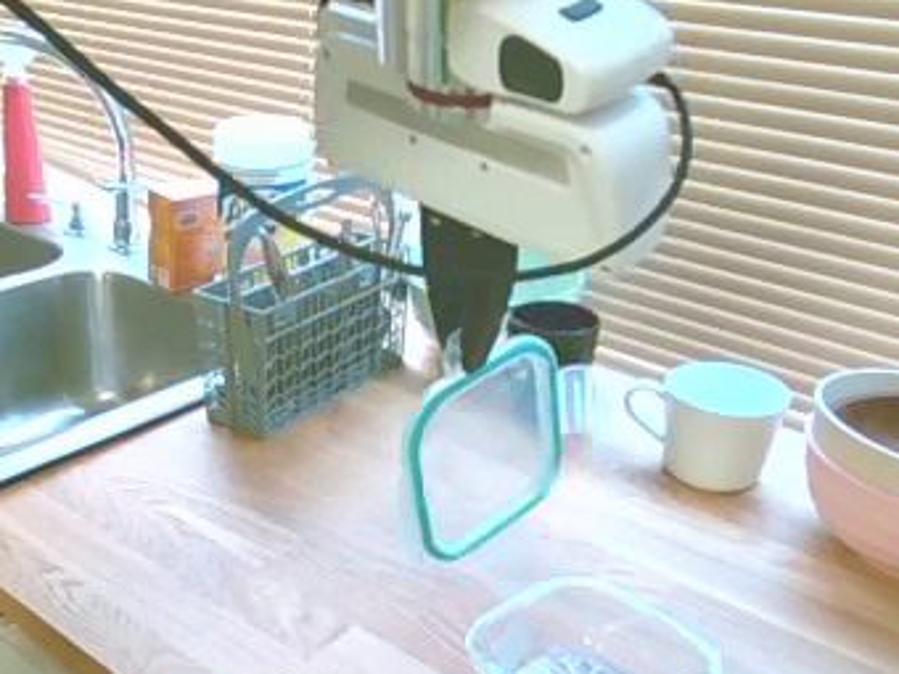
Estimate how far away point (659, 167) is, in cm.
44.2
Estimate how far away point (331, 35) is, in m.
0.52
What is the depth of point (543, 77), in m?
0.41
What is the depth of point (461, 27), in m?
0.42
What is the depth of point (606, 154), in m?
0.42
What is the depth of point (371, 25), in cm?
50.5
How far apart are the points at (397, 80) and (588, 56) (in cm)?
11.9
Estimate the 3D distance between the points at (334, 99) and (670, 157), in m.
0.18
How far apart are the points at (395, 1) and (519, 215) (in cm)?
10.9
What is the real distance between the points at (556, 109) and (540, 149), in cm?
3.2
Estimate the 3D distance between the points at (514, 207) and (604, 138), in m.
0.07
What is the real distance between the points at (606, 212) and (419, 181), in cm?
11.5
